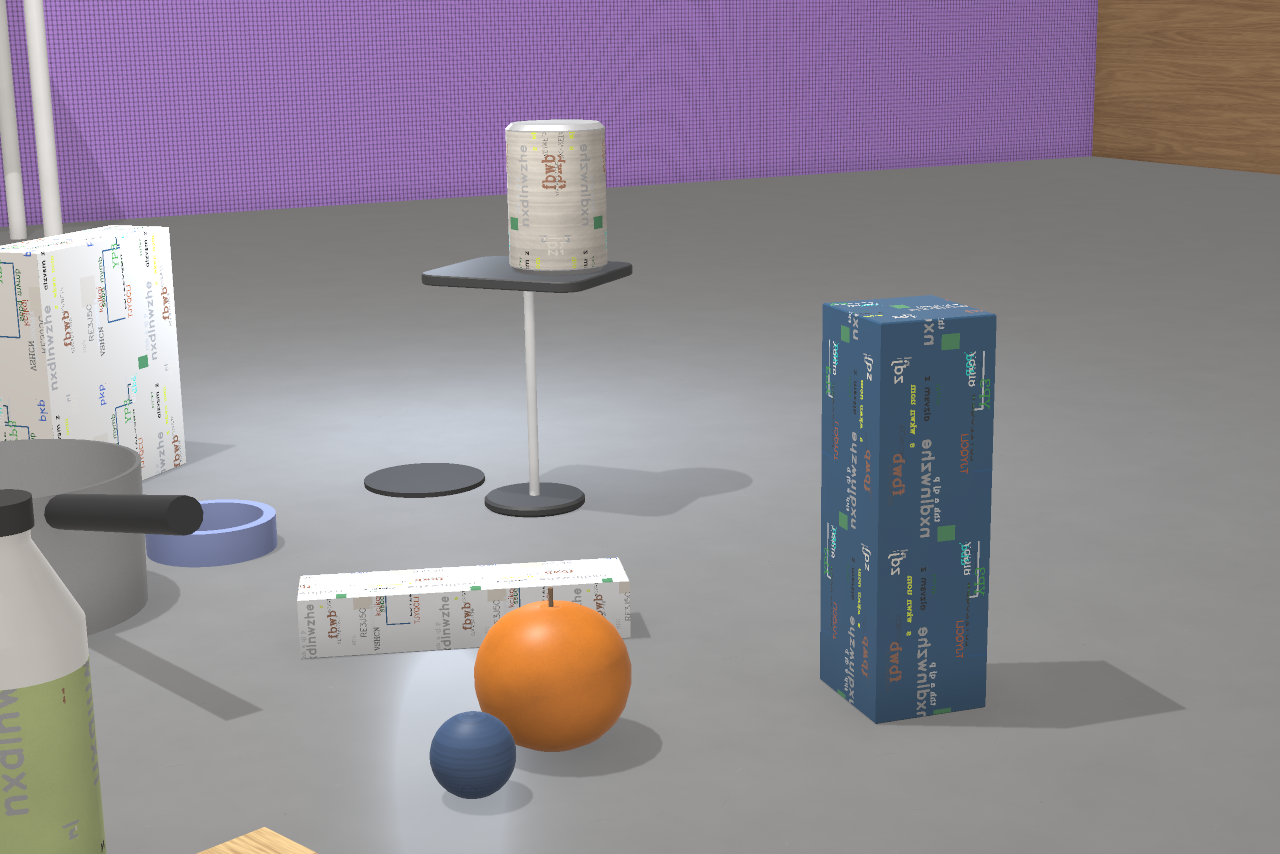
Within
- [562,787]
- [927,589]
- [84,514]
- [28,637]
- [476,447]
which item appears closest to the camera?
[28,637]

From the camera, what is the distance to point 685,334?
2160 mm

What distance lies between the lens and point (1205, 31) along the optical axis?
4087 mm

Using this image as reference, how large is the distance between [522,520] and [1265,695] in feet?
1.901

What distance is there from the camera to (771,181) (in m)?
3.974

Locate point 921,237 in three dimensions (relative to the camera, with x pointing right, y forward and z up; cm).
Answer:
(46.2, 300.2, 31.1)

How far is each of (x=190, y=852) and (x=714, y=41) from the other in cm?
328.1

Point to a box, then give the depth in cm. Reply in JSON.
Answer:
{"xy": [906, 504], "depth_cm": 96.6}

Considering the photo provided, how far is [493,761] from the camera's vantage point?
0.886 meters

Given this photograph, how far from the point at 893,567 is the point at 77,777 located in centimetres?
42.7

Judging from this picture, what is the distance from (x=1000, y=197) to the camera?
3583 mm

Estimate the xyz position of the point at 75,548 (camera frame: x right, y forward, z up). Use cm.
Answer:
(-35.0, 113.3, -7.5)

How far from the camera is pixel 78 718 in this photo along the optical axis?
2.565ft

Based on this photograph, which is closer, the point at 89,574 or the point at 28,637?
the point at 28,637

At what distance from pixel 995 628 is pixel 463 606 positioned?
0.330 meters

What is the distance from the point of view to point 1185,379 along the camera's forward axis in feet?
6.109

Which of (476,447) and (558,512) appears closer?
(558,512)

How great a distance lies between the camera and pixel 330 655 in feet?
3.620
